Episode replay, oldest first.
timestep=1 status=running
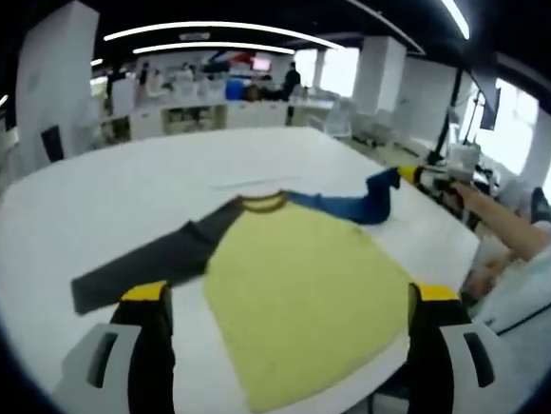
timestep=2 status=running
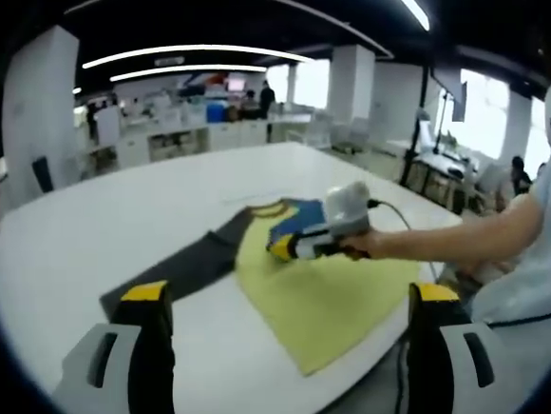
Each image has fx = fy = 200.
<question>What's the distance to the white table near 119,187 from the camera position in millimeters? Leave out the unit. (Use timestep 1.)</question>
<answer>505</answer>
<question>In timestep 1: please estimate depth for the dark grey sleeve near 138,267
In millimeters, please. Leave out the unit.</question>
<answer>303</answer>
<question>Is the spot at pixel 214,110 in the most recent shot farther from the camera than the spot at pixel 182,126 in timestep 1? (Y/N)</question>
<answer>N</answer>
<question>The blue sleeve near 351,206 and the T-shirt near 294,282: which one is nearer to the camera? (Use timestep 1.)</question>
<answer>T-shirt</answer>
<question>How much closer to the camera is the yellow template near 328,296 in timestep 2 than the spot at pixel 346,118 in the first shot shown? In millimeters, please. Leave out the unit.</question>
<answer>1974</answer>
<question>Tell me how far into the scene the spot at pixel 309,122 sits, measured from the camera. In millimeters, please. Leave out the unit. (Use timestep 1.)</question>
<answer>2326</answer>
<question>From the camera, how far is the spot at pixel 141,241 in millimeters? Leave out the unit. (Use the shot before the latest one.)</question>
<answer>358</answer>
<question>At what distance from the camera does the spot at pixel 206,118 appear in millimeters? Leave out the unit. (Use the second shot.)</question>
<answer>2323</answer>
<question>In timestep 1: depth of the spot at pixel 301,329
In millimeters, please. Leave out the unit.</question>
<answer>259</answer>
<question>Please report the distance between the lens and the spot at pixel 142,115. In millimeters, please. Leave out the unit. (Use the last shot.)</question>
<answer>4051</answer>
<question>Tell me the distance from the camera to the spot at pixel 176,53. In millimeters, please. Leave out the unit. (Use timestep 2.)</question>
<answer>4138</answer>
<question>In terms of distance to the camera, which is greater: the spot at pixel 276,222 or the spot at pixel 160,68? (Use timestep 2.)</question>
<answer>spot at pixel 160,68</answer>
